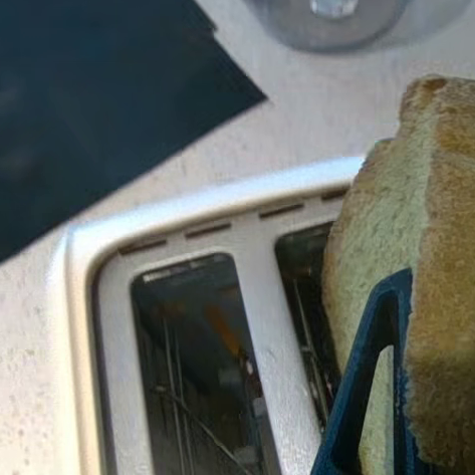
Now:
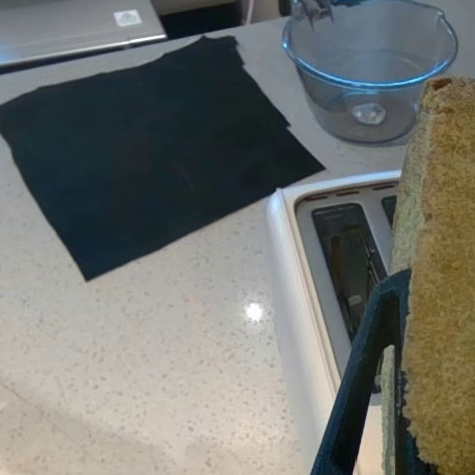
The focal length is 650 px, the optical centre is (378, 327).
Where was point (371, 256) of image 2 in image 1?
[240, 399]
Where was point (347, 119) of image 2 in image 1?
[301, 12]
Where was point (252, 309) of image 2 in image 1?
hidden
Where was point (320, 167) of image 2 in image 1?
[260, 96]
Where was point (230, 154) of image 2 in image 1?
[127, 85]
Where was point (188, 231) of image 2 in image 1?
[60, 220]
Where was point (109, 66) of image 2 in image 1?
out of view
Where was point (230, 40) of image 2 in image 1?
out of view
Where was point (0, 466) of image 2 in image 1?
out of view
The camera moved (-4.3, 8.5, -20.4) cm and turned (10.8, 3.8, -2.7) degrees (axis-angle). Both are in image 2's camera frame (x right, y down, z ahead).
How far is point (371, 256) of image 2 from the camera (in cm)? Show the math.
Same point in image 1: (240, 399)
Lens distortion: small
Without the rotation = (240, 399) rotated by (-10.8, -3.8, 2.7) degrees = (181, 521)
Parallax in y = 521 - 256 = 265 px
Pixels from centre = 521 - 327 = 194 px
Depth = (focal length * move down - pixels from centre * move ahead) / parallax = (650 * 8.5 - 194 * (-20.4)) / 265 = (5525 - (-3957.6)) / 265 = 9482.6 / 265 = 35.8 cm
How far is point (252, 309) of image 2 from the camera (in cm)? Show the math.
Same point in image 1: hidden, so can't triangulate
Estimated depth ≈ 53.5 cm
